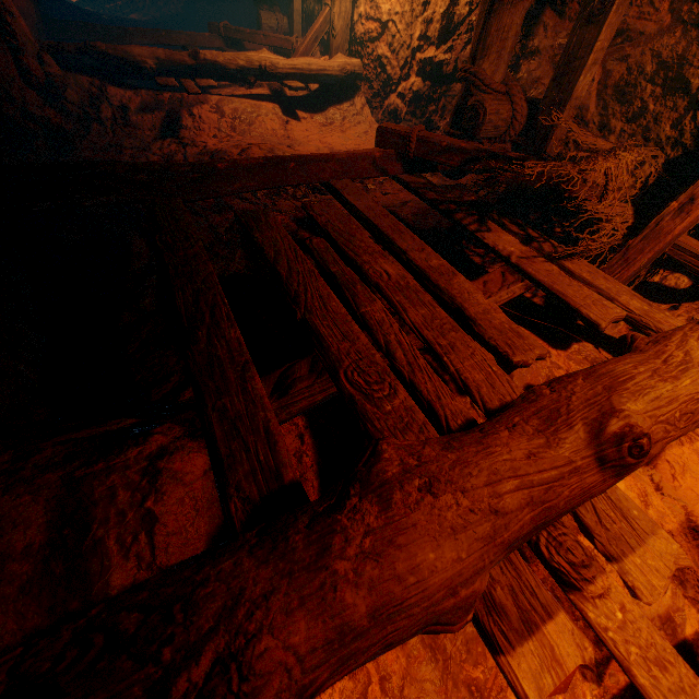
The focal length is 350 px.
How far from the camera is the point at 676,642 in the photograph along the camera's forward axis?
51.9 inches

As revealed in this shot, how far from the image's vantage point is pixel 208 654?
2.02 feet

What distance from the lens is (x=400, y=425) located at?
134cm

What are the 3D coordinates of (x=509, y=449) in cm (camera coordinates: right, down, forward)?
(46, 29, 100)

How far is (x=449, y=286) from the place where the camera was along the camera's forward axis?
6.52ft

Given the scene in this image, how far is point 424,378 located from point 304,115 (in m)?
5.83

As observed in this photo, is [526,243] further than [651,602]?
Yes

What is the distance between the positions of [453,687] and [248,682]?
97 centimetres

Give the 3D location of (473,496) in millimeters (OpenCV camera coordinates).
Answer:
(317, 375, 893)

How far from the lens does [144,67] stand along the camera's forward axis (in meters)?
4.48

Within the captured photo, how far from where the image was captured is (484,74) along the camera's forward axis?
3.04m

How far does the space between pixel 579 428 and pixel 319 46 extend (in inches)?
334

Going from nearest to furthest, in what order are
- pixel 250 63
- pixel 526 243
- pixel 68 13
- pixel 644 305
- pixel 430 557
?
1. pixel 430 557
2. pixel 644 305
3. pixel 526 243
4. pixel 250 63
5. pixel 68 13

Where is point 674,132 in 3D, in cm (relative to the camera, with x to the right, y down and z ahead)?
(249, -166, 268)

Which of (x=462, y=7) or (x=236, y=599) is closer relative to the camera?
(x=236, y=599)

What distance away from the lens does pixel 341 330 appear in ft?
5.46

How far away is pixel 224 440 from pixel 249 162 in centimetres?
208

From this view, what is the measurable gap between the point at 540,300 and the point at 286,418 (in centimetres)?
232

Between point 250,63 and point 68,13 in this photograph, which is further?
point 68,13

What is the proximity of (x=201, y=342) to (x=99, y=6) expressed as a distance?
1601 centimetres

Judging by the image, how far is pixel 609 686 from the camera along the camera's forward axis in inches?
49.7

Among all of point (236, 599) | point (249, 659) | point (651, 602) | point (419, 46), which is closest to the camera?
point (249, 659)

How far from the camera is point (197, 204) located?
10.4 ft
